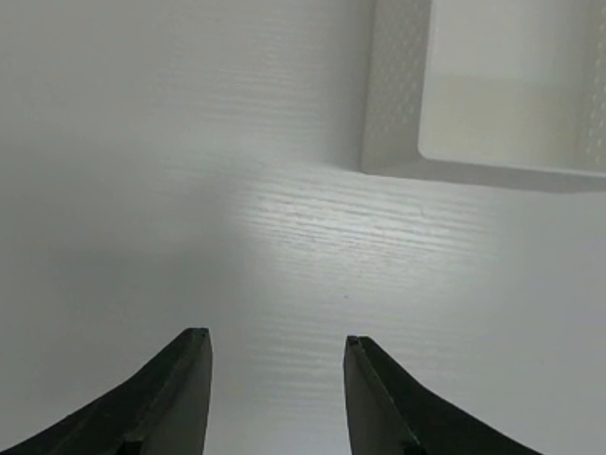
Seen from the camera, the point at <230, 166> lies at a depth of 32.9 centimeters.
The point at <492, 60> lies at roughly 34.7 centimeters from the camera.
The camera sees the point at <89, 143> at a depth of 31.9 centimeters.
